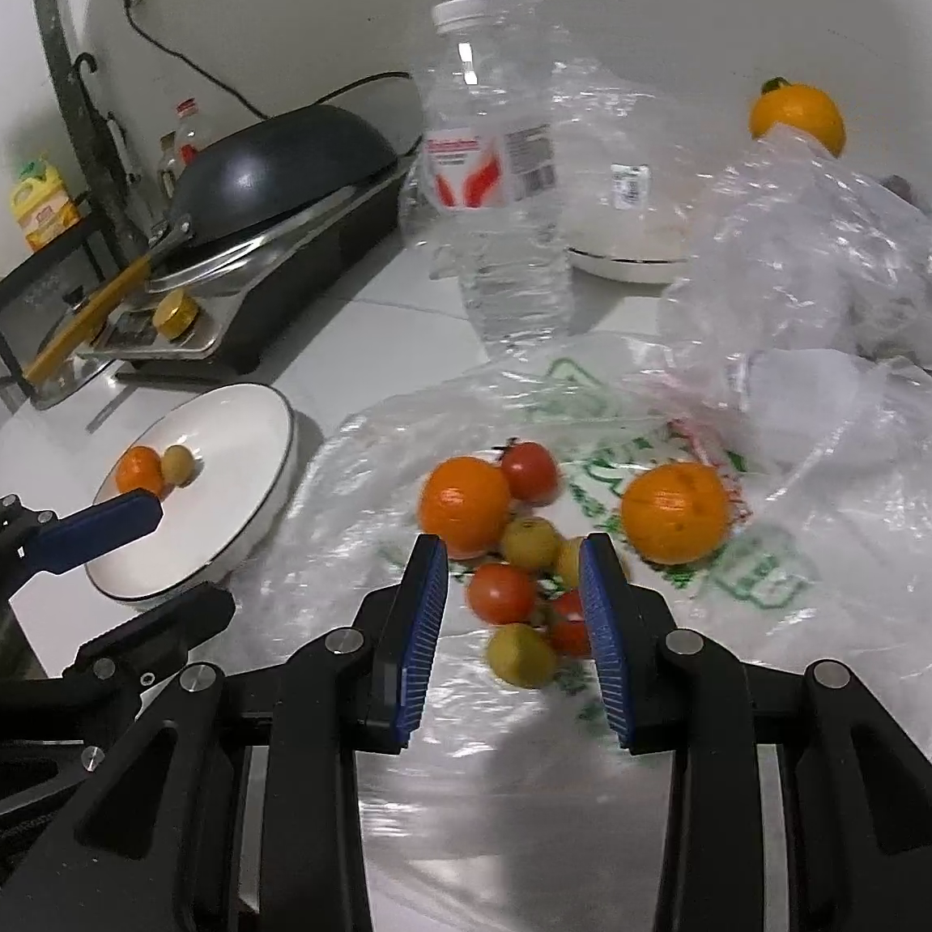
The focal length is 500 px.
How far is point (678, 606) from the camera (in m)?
0.185
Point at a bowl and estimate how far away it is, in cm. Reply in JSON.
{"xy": [237, 429], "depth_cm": 31.1}
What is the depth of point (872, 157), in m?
0.399
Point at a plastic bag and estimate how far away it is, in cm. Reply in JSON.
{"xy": [804, 253], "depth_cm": 17.4}
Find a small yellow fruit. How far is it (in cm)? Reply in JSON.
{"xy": [529, 542], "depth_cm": 19.7}
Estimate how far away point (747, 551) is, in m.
0.192
